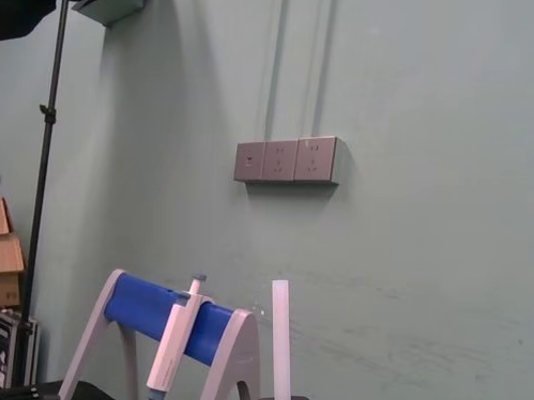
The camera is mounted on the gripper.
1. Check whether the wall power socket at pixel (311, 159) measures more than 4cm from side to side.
yes
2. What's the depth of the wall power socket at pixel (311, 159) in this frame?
82.6cm
